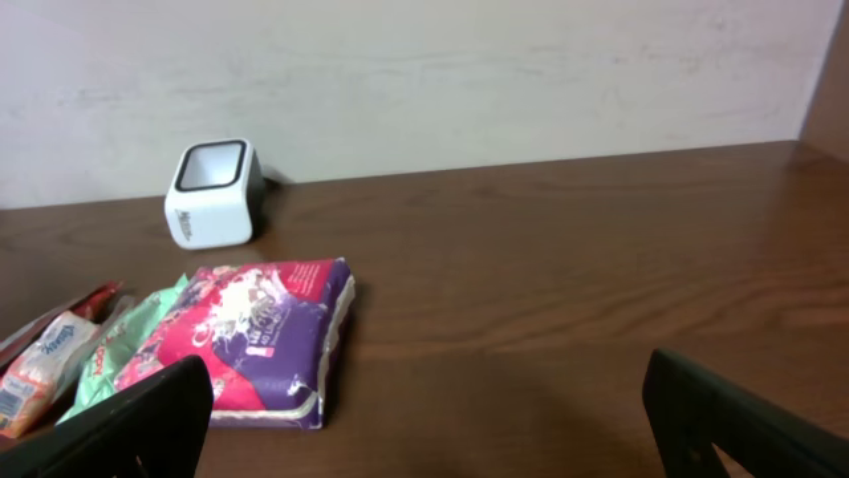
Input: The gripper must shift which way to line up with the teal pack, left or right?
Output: left
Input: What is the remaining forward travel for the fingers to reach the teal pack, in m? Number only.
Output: 0.157
